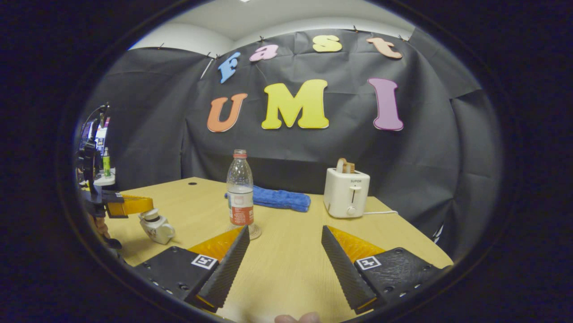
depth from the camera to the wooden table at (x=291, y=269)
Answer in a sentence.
From the viewpoint of this photo, the wooden table at (x=291, y=269) is 20.9 centimeters away.
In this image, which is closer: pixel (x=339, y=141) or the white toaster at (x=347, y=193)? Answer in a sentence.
Checking pixel (x=339, y=141) against the white toaster at (x=347, y=193), the one with less depth is the white toaster at (x=347, y=193).
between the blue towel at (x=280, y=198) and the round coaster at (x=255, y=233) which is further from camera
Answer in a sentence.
When the blue towel at (x=280, y=198) and the round coaster at (x=255, y=233) are compared by camera distance, the farther is the blue towel.
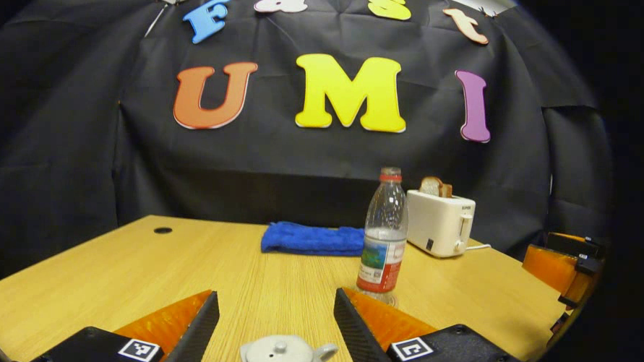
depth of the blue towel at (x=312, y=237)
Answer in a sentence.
From the viewpoint of this photo, the blue towel at (x=312, y=237) is 54.9 centimeters away.
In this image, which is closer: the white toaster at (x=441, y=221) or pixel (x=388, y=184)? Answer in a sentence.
Checking the white toaster at (x=441, y=221) against pixel (x=388, y=184), the one with less depth is pixel (x=388, y=184).
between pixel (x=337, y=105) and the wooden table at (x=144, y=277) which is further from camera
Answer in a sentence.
When pixel (x=337, y=105) and the wooden table at (x=144, y=277) are compared by camera distance, the farther is pixel (x=337, y=105).
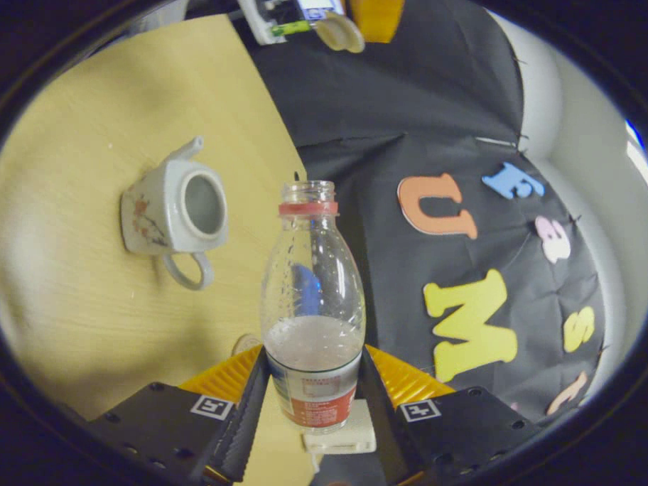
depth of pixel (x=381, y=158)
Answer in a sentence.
From the viewpoint of this photo, pixel (x=381, y=158) is 99.3 centimeters away.
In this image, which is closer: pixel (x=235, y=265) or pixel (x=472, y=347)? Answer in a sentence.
Checking pixel (x=235, y=265) against pixel (x=472, y=347), the one with less depth is pixel (x=235, y=265).
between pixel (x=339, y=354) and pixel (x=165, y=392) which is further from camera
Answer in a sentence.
When pixel (x=339, y=354) and pixel (x=165, y=392) are compared by camera distance, the farther is pixel (x=339, y=354).
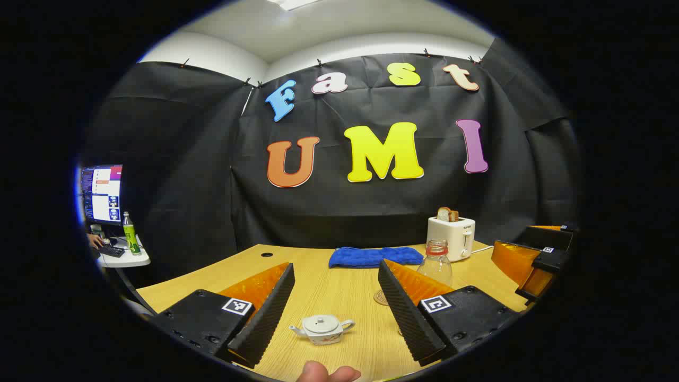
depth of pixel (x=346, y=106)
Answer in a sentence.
From the viewpoint of this photo, pixel (x=346, y=106) is 78.4 centimeters away.
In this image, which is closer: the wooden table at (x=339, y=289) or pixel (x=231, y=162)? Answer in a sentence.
Checking the wooden table at (x=339, y=289) against pixel (x=231, y=162), the one with less depth is the wooden table at (x=339, y=289).
